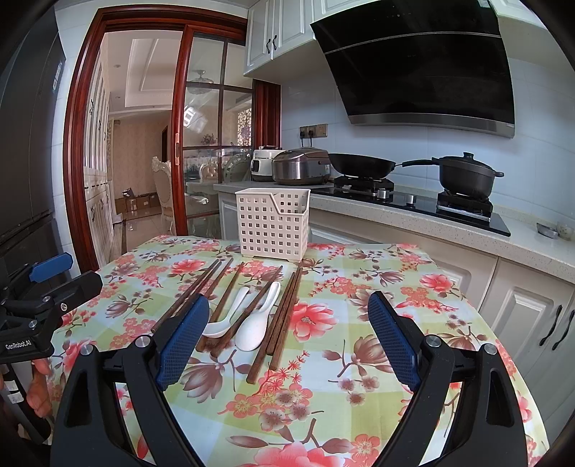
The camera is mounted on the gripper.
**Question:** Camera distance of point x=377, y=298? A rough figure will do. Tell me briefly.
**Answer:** Point x=377, y=298 has a depth from the camera of 4 inches.

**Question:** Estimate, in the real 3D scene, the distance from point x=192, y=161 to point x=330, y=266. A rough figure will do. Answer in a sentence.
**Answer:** The actual distance between point x=192, y=161 and point x=330, y=266 is close to 54 inches.

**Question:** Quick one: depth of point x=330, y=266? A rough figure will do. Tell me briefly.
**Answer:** The range from the camera to point x=330, y=266 is 18 inches.

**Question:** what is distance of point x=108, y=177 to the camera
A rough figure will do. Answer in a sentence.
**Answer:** From the look of it, point x=108, y=177 is 139 inches from the camera.

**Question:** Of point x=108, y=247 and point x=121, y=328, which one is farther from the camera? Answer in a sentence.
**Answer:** Between point x=121, y=328 and point x=108, y=247, the object deeper in the scene is point x=108, y=247.

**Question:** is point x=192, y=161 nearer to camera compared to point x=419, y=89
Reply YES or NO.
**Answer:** NO

